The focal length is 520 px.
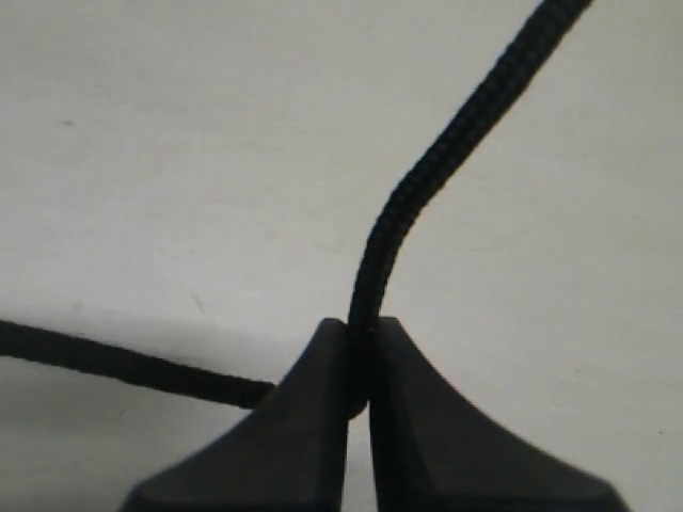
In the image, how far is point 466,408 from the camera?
78mm

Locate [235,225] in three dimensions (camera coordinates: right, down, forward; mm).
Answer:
(-41, -4, 205)

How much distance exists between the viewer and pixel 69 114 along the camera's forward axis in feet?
0.608

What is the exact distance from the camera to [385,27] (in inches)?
10.39

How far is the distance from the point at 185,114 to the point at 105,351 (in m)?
0.092

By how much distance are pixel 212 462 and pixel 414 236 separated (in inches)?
7.59

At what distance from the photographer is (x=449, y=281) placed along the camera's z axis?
0.823 feet

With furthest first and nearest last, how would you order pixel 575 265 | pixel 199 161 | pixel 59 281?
pixel 575 265, pixel 199 161, pixel 59 281

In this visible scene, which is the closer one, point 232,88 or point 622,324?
point 232,88

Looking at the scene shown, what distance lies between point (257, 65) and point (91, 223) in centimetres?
9.5

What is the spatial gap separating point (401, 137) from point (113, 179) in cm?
13.1

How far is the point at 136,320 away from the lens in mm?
182

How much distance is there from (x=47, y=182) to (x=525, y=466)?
0.173m

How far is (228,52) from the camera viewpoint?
8.65 inches

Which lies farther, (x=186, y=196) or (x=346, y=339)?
(x=186, y=196)

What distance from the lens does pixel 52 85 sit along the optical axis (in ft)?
0.607

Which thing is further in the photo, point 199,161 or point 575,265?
point 575,265

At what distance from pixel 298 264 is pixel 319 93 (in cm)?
7.9

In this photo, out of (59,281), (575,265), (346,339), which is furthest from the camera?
(575,265)

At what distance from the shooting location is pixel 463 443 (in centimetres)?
6.7

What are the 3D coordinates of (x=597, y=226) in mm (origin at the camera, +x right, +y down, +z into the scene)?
(151, -5, 311)

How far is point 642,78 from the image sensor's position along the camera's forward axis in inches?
14.28

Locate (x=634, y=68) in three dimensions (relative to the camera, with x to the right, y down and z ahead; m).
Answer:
(0.199, -0.113, 0.360)
